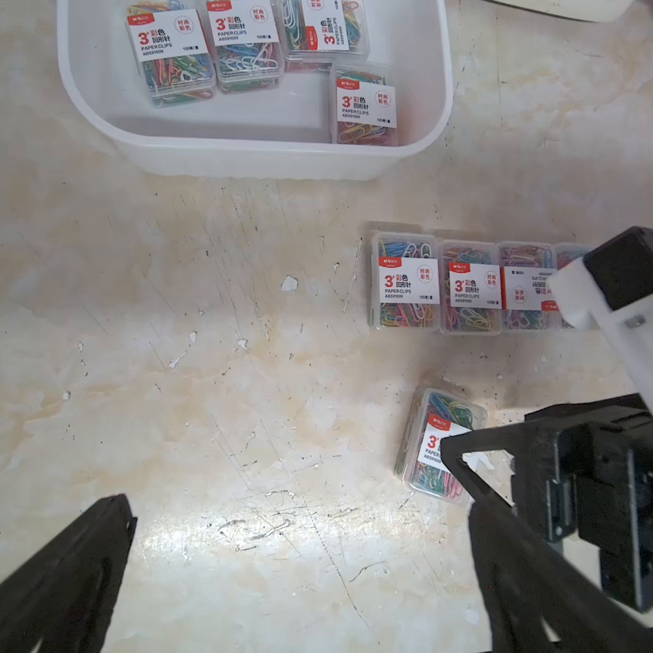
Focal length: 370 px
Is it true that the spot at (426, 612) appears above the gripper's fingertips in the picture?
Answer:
No.
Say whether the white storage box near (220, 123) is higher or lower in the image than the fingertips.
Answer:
The white storage box near (220, 123) is higher in the image.
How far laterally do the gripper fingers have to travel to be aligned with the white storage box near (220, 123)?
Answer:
Something like 2.1 in to the left.
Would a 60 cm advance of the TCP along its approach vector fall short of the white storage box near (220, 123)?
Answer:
no
